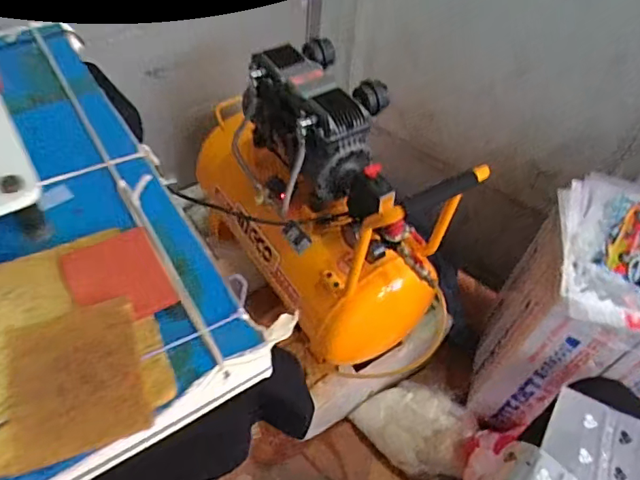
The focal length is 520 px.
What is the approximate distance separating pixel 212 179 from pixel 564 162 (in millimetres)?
869

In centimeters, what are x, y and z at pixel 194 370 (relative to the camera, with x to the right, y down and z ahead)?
(-10.5, 10.9, 43.3)

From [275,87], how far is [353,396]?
0.759 meters

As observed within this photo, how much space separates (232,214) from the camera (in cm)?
125.7

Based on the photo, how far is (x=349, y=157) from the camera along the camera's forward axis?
3.215ft

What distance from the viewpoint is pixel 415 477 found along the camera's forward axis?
4.296 feet

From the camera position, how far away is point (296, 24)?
4.668ft

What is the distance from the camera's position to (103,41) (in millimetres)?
1128

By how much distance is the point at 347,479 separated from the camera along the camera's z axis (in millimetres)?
1331

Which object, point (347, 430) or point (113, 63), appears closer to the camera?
point (113, 63)

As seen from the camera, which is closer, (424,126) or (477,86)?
(477,86)

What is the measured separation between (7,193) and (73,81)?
0.266 m

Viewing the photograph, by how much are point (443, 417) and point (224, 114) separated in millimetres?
963

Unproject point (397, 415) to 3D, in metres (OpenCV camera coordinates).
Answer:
(0.205, 0.465, 1.363)

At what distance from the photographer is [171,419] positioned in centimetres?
41.7

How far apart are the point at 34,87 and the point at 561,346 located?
101.1cm

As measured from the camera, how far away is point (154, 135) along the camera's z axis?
1.326 metres

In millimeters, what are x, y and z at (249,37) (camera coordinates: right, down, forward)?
(-195, -560, 1423)

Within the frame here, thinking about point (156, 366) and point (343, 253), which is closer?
point (156, 366)

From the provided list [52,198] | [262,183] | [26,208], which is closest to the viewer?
[26,208]

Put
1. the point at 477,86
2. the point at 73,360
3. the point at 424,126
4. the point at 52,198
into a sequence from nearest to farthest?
the point at 73,360, the point at 52,198, the point at 477,86, the point at 424,126

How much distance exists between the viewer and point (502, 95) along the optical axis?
4.157ft

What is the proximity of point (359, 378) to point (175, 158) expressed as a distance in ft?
2.597
